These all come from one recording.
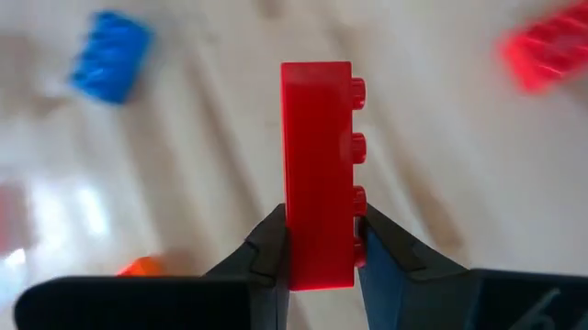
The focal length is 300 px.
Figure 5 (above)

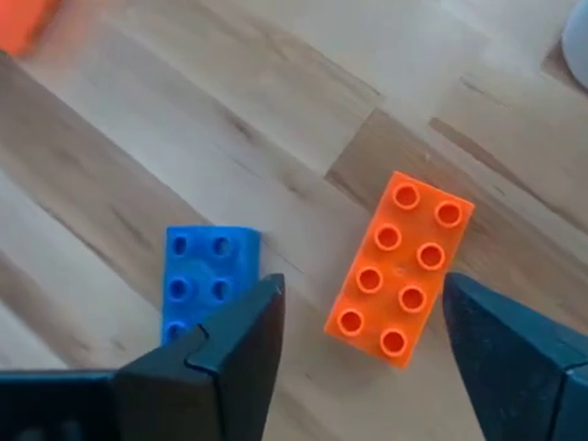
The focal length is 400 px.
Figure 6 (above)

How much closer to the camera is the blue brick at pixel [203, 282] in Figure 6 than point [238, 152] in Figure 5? 5.4 centimetres
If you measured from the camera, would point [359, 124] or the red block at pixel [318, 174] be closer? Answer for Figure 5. The red block at pixel [318, 174]
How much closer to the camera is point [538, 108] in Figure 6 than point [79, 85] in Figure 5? 6.9 centimetres
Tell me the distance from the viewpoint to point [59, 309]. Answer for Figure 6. About 18.5 centimetres
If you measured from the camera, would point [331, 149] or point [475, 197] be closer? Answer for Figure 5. Point [331, 149]
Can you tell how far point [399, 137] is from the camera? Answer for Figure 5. About 17.5 centimetres
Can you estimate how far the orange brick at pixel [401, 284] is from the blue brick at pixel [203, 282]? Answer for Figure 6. About 7.2 centimetres
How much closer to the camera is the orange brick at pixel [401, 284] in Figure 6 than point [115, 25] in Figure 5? 7.9 centimetres
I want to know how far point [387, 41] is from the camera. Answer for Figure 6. About 17.0 centimetres
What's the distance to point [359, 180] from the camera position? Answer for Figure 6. About 16.5 centimetres
